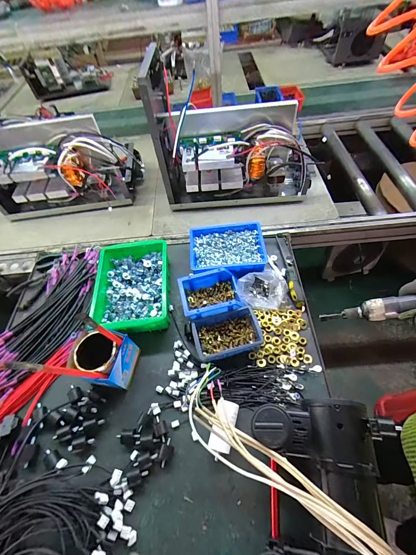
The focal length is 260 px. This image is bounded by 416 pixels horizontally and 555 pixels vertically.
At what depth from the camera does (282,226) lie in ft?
2.689

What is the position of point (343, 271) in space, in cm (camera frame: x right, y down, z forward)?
(75.6, -3.2, 146.9)

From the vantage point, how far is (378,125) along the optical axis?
3.770ft

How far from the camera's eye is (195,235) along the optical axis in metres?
0.746

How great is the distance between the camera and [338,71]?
4.422ft

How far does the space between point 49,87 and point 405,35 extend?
1.729 metres

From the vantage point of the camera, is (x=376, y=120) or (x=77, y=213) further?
(x=376, y=120)

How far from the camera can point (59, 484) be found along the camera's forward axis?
44.2 cm

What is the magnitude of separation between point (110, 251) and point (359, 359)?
1.219m

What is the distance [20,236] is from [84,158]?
359 millimetres

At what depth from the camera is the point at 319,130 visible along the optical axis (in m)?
1.155

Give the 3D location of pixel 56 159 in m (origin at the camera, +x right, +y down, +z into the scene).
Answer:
(-0.469, -0.367, 0.818)

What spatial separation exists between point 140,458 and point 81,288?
43.9cm

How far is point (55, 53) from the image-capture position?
1429 mm

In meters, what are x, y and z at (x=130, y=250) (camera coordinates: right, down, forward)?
(-0.216, -0.074, 0.737)

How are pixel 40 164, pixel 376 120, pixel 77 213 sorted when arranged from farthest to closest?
pixel 376 120, pixel 77 213, pixel 40 164

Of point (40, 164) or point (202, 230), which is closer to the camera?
point (202, 230)

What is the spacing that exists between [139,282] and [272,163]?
1.760 feet

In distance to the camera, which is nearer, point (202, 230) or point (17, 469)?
point (17, 469)

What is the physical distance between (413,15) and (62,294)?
1614 millimetres

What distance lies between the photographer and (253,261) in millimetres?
689

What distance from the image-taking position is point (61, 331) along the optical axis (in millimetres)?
647

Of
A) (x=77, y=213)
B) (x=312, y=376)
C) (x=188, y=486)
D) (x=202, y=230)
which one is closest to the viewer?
(x=188, y=486)
